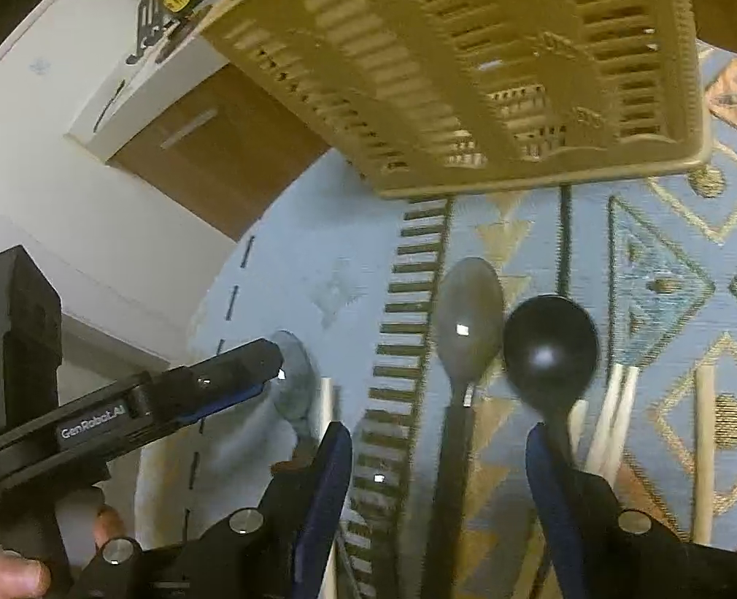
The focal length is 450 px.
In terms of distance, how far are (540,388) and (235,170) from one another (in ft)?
1.919

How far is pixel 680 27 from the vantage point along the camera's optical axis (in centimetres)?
9.9

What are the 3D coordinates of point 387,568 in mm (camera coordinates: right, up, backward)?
(4, -117, -171)

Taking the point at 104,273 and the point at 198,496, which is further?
the point at 104,273

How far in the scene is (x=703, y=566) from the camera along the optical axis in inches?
2.11

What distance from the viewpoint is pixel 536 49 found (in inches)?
5.11

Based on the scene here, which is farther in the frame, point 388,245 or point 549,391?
point 388,245

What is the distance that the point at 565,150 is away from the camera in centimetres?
17.4

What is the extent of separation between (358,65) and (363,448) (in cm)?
16.8

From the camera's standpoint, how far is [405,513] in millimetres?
178

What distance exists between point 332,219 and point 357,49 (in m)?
0.143

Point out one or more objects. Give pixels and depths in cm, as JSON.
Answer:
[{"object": "grey spoon", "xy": [465, 321], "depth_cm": 18.4}, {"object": "tan slotted basket", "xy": [487, 22], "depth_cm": 12.5}, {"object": "black spoon", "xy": [550, 350], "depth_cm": 14.9}]

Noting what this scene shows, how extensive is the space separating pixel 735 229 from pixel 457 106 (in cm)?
12.6

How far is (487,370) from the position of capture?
0.594 ft

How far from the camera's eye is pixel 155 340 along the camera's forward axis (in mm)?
729

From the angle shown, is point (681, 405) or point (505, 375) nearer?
point (681, 405)

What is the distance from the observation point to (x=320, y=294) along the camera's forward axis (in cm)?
26.5

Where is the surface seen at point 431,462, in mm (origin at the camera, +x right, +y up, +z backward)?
(26, -69, -180)
